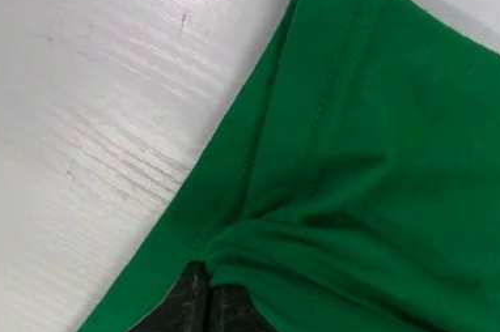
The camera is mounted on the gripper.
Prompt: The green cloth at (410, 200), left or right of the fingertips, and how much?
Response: right by 5.7 centimetres

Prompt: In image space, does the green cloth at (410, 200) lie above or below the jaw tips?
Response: above

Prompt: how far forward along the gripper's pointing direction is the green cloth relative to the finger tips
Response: 1.9 centimetres

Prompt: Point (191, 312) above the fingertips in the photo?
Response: no

